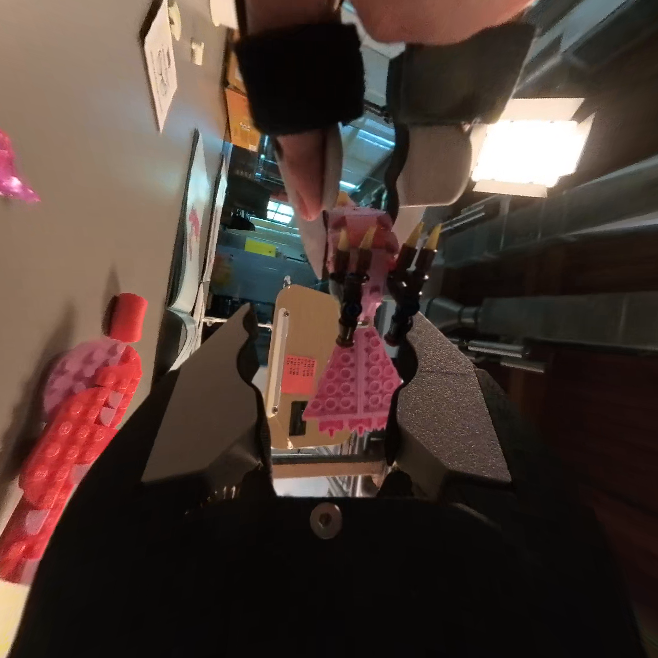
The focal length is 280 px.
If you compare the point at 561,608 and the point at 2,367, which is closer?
the point at 561,608

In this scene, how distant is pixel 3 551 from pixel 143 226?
180 mm

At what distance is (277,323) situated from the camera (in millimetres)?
553

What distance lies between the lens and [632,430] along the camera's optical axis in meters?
1.94

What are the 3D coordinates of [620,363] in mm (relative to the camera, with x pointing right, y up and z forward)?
(2157, -252, 2040)

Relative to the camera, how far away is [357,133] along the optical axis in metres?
4.29

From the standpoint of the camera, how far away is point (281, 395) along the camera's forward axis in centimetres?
55.6

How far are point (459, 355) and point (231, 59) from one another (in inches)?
20.37

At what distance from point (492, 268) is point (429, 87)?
357.4 centimetres

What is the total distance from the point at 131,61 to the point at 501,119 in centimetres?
126.9

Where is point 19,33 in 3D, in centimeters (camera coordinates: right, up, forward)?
(-8.8, 8.5, 7.9)

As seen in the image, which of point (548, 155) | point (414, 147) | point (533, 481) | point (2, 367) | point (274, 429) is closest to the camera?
point (533, 481)

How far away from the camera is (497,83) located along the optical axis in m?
0.09

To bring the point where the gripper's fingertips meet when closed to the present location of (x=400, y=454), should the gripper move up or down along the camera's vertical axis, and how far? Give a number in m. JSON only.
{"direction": "down", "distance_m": 0.046}

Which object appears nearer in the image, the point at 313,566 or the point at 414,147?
the point at 313,566

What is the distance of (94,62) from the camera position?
0.372 feet

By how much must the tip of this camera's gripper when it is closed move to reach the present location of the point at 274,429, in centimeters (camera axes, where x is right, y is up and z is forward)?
(-10.5, -20.9, 38.4)

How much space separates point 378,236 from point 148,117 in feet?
0.56

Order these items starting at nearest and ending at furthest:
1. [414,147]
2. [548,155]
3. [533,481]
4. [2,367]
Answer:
[533,481], [2,367], [414,147], [548,155]

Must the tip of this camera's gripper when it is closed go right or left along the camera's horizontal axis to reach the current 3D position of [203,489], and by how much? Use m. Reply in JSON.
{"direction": "left", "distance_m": 0.027}

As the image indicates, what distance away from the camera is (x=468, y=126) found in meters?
0.10

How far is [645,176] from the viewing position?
1498 mm

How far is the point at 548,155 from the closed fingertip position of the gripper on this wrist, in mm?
1227

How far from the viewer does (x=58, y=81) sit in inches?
3.80

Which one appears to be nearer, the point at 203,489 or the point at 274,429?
the point at 203,489

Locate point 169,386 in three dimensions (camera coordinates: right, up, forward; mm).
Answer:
(-49, -17, 84)

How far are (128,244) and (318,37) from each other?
0.16 m
